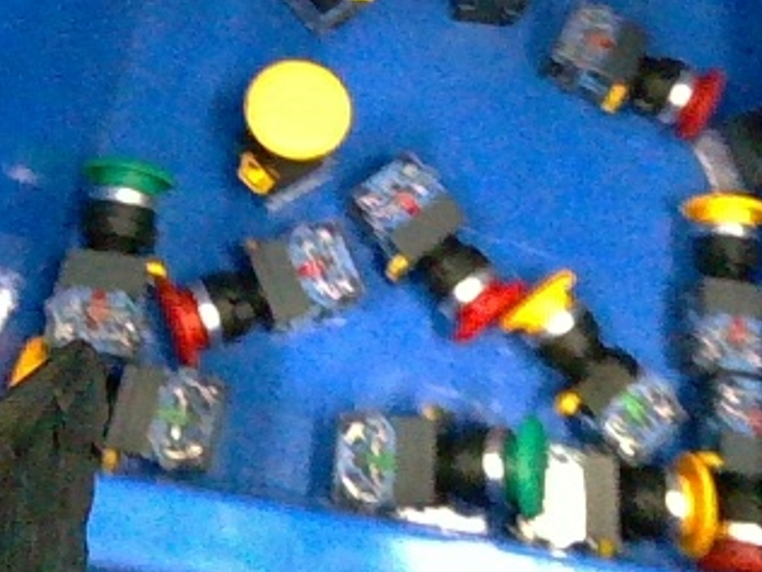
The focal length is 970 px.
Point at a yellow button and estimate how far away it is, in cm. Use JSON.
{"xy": [295, 97], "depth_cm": 35.7}
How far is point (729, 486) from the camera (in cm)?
35.1
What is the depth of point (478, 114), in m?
0.431
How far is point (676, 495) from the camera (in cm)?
34.7
